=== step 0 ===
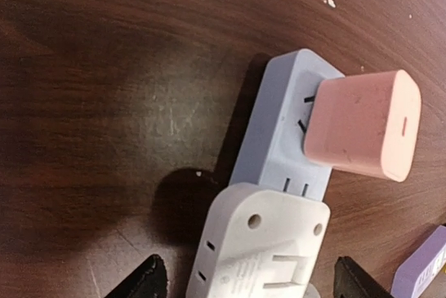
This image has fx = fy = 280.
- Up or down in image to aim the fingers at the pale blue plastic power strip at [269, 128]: up
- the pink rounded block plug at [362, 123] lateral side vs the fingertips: right
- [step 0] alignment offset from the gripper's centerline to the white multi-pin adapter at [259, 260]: 4 millimetres right, 3 millimetres up
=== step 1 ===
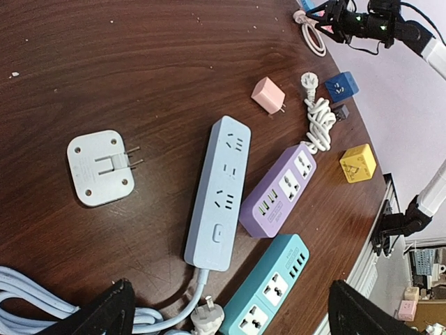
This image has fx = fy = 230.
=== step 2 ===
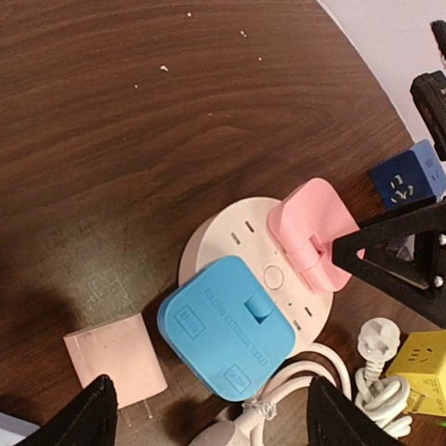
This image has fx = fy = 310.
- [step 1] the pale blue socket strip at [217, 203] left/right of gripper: left
